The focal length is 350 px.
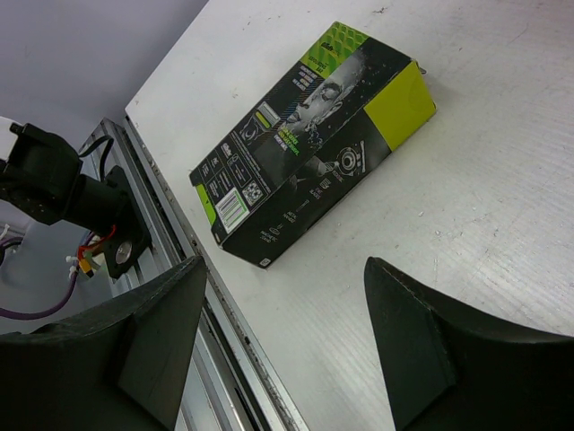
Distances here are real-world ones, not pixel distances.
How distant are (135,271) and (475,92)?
0.373m

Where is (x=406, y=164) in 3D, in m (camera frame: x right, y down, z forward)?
(0.087, -0.036, 0.254)

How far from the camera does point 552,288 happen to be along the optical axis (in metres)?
0.176

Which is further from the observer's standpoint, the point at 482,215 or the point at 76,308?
the point at 76,308

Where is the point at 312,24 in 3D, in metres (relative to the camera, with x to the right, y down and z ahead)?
(0.031, -0.214, 0.397)

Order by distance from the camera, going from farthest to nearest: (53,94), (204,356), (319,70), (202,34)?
(53,94)
(202,34)
(204,356)
(319,70)

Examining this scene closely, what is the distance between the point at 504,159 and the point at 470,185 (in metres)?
0.025

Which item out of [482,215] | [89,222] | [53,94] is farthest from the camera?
[53,94]

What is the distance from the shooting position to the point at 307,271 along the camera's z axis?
26.6 centimetres

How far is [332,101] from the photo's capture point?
243 mm

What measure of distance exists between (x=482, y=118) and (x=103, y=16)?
62.9cm

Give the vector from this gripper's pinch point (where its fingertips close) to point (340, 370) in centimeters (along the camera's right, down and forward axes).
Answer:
(3.8, 7.9, 7.1)

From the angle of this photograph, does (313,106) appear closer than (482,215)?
No

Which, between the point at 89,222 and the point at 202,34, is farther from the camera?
the point at 202,34

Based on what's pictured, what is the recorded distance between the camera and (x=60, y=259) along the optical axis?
0.532m

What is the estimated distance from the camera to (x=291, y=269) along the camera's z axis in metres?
0.275

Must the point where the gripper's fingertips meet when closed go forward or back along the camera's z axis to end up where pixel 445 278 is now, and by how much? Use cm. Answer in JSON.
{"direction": "forward", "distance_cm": 5.8}

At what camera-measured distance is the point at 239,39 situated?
0.488 m

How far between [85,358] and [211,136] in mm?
386

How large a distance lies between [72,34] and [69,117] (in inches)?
5.61

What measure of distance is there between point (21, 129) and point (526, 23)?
458mm

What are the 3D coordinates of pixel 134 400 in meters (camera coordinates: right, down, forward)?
(-0.035, 0.043, 0.082)

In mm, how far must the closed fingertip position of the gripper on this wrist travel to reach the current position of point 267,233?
114

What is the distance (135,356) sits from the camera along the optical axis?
8.3cm

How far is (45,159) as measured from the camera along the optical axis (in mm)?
365

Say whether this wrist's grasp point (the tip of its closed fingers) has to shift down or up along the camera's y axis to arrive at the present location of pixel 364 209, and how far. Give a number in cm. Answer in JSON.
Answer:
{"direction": "up", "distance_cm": 2.2}

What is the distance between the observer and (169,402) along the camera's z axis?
0.105 m
